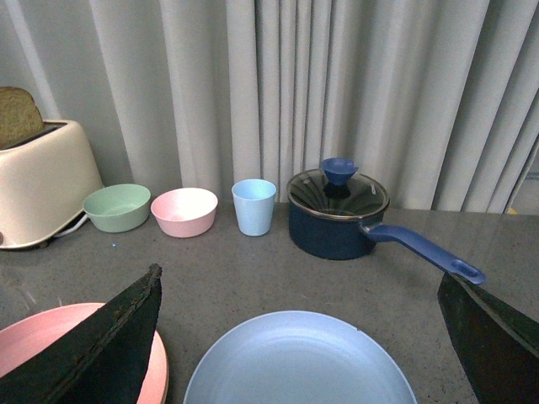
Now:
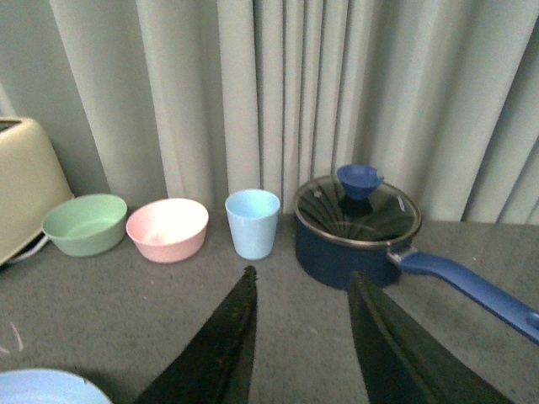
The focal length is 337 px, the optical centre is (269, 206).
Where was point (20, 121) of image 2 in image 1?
[66, 123]
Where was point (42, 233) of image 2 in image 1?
[82, 213]
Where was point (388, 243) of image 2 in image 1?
[360, 217]
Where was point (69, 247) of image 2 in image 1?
[104, 225]
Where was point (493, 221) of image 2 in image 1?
[458, 210]
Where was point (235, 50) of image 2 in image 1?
[241, 67]
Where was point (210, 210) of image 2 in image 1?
[218, 198]
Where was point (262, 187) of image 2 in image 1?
[262, 177]
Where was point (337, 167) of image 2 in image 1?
[323, 160]
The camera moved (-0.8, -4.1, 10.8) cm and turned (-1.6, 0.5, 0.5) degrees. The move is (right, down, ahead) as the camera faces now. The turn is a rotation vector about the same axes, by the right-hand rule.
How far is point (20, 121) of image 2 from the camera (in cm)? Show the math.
Match in image 1: (66, 123)
Lens distortion: small
Without the rotation = (66, 123) rotated by (1.6, -0.5, -0.5) degrees = (60, 114)
Parallax in x = 60 - 20 = 40 px
Pixels from centre = 60 - 269 = -209 px
Depth = (focal length * move right - pixels from centre * move ahead) / parallax = (337 * (-0.8) - (-209) * 10.8) / 40 = (-269.6 - (-2257.2)) / 40 = 1987.6 / 40 = 49.7 cm
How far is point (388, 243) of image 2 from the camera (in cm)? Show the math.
Match in image 1: (360, 217)
Lens distortion: small
Without the rotation = (360, 217) rotated by (1.6, -0.5, -0.5) degrees = (357, 207)
Parallax in y = 207 - 243 = -36 px
Pixels from centre = 207 - 206 = 1 px
Depth = (focal length * move down - pixels from centre * move ahead) / parallax = (337 * (-4.1) - 1 * 10.8) / (-36) = (-1381.7 - 10.8) / (-36) = -1392.5 / (-36) = 38.7 cm
